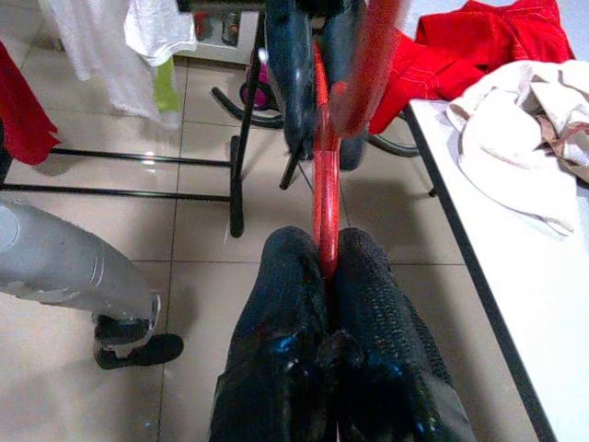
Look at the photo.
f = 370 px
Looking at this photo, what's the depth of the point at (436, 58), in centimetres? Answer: About 47.4 cm
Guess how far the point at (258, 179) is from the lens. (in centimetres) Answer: About 118.9 cm
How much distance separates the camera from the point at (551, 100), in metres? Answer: About 0.431 m
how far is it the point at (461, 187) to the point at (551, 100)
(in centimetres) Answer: About 16.7 cm
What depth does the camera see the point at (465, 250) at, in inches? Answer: About 13.8 in
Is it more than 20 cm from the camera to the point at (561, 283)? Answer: Yep
